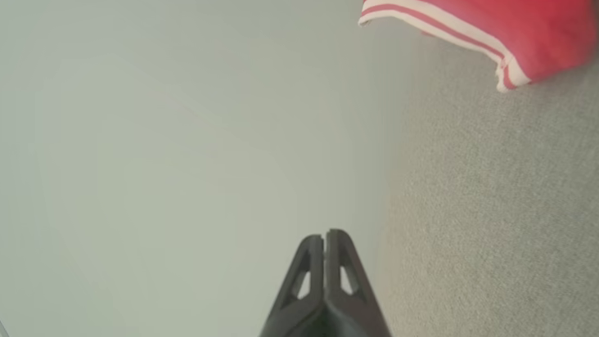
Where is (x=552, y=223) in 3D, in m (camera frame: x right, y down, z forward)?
(0.118, 0.026, 0.181)

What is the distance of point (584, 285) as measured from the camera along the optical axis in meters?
0.164

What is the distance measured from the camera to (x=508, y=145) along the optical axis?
0.213 meters

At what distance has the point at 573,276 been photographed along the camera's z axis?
0.170 meters

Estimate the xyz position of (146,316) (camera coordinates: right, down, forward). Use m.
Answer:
(-0.332, 0.323, 0.888)

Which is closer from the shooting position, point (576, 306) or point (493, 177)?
point (576, 306)

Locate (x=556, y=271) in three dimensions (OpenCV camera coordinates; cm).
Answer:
(11.9, 4.8, 18.0)

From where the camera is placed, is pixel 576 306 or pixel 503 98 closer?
pixel 576 306

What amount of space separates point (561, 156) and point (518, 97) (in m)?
0.043

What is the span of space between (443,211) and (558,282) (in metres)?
0.118

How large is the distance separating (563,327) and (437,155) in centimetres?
15.6

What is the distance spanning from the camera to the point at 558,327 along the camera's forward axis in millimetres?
179

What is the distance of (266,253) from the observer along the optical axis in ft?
2.744

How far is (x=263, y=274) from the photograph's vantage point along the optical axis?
860mm

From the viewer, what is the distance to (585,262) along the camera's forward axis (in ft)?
0.535

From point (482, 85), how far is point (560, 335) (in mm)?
142

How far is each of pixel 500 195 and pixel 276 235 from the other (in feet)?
2.062

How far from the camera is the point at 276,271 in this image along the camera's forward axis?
2.786 feet

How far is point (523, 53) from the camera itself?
0.167 metres

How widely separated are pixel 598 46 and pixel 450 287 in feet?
0.614
